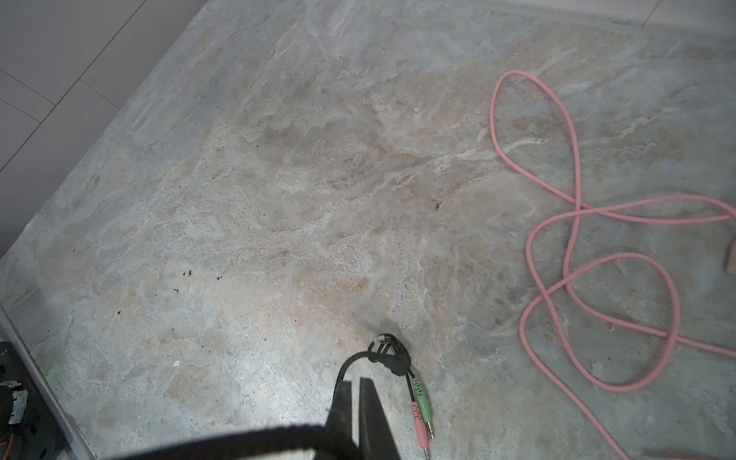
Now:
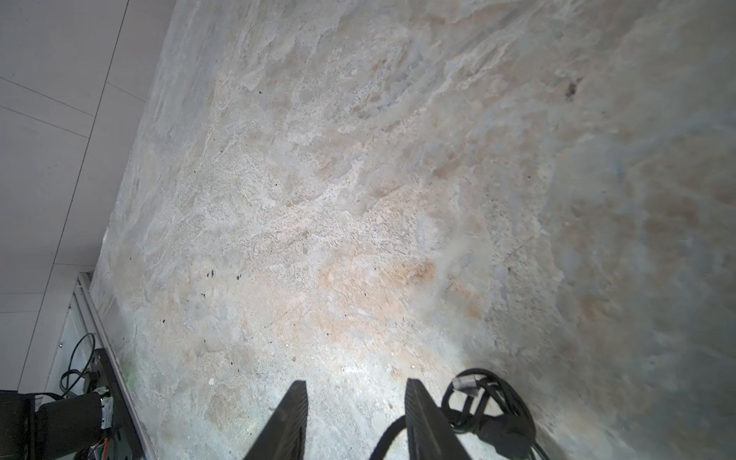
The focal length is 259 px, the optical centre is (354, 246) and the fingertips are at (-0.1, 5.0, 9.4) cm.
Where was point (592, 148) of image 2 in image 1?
[442, 234]
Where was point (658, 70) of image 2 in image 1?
[466, 208]
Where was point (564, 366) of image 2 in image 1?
[424, 333]
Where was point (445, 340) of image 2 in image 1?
[370, 322]
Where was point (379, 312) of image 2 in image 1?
[333, 306]
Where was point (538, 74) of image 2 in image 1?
[425, 194]
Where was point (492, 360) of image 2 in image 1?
[393, 332]
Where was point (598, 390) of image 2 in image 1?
[436, 343]
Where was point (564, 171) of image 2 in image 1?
[431, 242]
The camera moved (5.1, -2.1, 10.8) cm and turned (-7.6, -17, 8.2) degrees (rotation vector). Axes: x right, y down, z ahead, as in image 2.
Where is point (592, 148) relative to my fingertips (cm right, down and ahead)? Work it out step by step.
Same point in image 1: (442, 234)
Lens distortion: small
Without the rotation = (442, 234) rotated by (7.6, 17, -8.2) degrees = (537, 173)
Shift in x = 537 - 592 = -55 px
Pixels from centre = 537 - 354 = 183 px
Depth = (focal length * move right - pixels from centre * move ahead) / shift = (259 * 5.1 - 183 * 10.8) / (-55) = (1320.9 - 1976.4) / (-55) = -655.5 / (-55) = 11.9 cm
Right of the camera ~ 10.9 cm
Down from the camera ~ -4.3 cm
From the fingertips = (right, down, depth) - fingertips = (10.9, -4.3, 11.9) - (-0.1, 5.0, 9.4) = (11.0, -9.3, 2.5) cm
If I closed now, would that point be between the fingertips? no
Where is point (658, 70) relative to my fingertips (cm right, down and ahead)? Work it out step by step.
Same point in image 1: (466, 208)
Lens distortion: small
Without the rotation = (466, 208) rotated by (7.6, 17, -8.2) degrees = (569, 134)
Shift in x = 569 - 658 = -89 px
Pixels from centre = 569 - 354 = 215 px
Depth = (focal length * move right - pixels from centre * move ahead) / shift = (259 * 5.1 - 215 * 10.8) / (-89) = (1320.9 - 2322) / (-89) = -1001.1 / (-89) = 11.2 cm
Right of the camera ~ 13.1 cm
Down from the camera ~ -7.2 cm
From the fingertips = (right, down, depth) - fingertips = (13.1, -7.2, 11.2) - (-0.1, 5.0, 9.4) = (13.2, -12.2, 1.8) cm
If I closed now, would that point be between the fingertips? no
